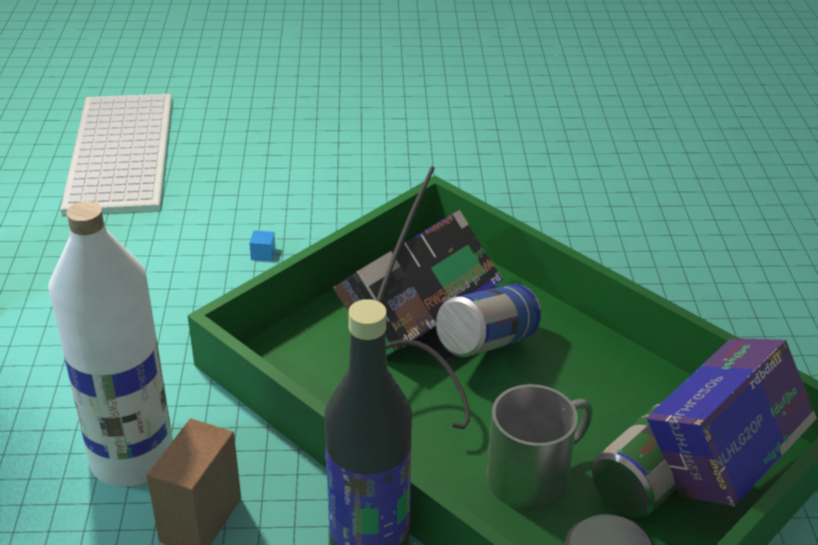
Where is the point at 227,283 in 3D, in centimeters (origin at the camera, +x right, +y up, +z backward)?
(-22.7, -1.3, -141.8)

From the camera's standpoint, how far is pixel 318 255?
4.446ft

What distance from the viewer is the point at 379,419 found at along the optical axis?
0.949m

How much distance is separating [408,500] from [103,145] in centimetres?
84.0

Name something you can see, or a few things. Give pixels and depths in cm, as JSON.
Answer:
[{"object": "box", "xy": [423, 278], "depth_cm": 129.4}]

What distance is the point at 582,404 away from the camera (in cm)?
114.3

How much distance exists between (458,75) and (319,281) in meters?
0.607

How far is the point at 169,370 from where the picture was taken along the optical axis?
129.3 centimetres

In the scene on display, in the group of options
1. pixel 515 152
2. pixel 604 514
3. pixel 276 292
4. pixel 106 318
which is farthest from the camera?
pixel 515 152

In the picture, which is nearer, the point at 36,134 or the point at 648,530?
the point at 648,530

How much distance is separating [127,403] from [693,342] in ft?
2.022

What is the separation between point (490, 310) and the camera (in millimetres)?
1236

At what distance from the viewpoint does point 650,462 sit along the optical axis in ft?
3.591

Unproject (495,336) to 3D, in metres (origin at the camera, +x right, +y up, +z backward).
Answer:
(0.094, -0.070, -1.241)

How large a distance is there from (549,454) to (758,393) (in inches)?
8.19

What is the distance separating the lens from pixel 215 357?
1.250 metres

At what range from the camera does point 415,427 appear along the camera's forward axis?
1.224 m

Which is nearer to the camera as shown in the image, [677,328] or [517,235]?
[677,328]
